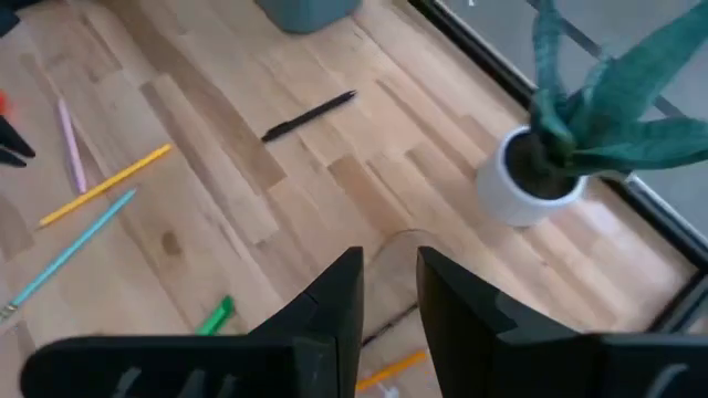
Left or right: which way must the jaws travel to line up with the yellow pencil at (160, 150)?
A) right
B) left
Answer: B) left
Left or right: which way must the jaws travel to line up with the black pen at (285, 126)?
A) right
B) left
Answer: B) left
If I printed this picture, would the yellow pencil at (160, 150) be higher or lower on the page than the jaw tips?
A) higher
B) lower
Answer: A) higher
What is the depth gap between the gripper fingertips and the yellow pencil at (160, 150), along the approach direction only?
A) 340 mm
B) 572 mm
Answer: A) 340 mm
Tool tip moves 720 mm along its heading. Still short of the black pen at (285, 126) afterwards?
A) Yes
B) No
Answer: B) No
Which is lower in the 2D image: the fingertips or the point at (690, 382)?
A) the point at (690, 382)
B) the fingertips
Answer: A) the point at (690, 382)
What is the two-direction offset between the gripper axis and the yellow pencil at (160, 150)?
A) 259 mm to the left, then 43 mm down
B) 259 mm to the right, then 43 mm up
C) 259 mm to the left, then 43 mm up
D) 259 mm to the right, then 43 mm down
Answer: A) 259 mm to the left, then 43 mm down
